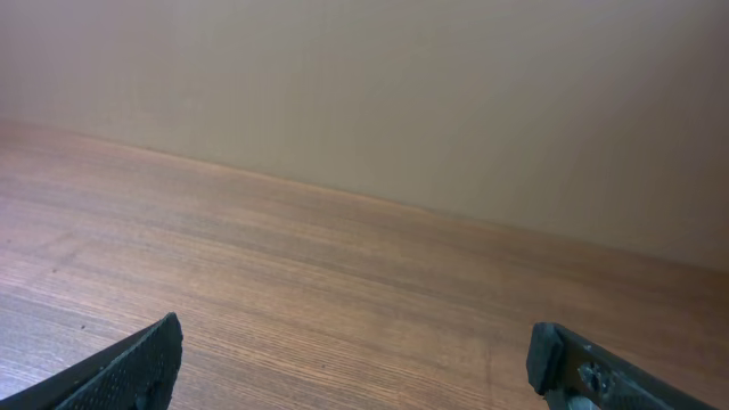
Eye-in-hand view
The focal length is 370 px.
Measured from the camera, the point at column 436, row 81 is 55.7 cm away.
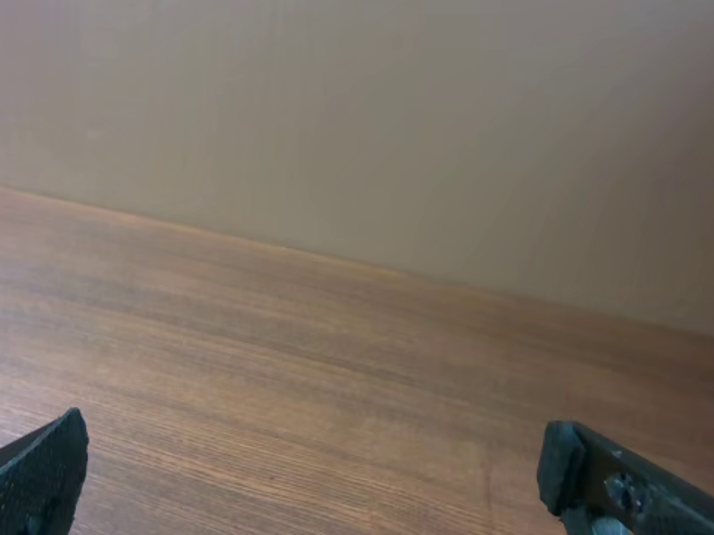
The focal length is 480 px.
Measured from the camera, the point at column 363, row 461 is 33.7 cm away.
